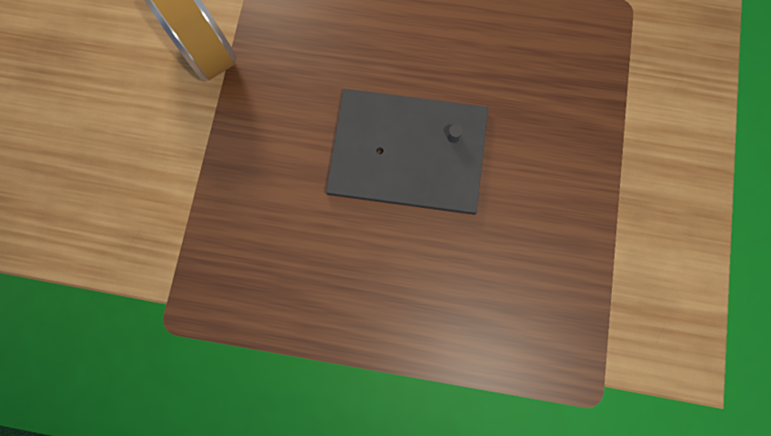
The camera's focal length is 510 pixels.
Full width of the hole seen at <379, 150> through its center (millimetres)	6
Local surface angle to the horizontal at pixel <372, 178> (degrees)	0
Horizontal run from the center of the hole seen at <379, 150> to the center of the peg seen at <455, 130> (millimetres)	64
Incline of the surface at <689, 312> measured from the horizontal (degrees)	0
